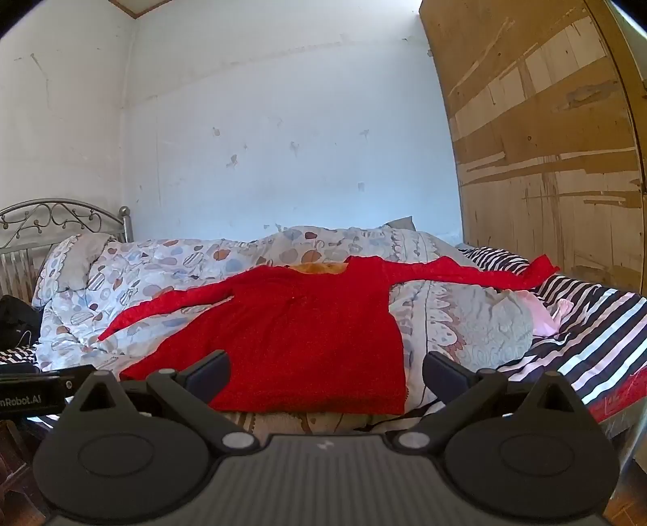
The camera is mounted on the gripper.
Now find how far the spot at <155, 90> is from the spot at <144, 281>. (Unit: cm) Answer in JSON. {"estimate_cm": 186.4}
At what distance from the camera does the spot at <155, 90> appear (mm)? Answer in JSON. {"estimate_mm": 1662}
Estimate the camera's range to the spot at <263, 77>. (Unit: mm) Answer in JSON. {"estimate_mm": 1613}
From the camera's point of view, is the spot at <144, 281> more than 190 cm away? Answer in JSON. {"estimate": false}
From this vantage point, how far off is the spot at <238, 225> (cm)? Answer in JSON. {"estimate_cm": 184.2}
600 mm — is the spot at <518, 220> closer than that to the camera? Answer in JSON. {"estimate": false}
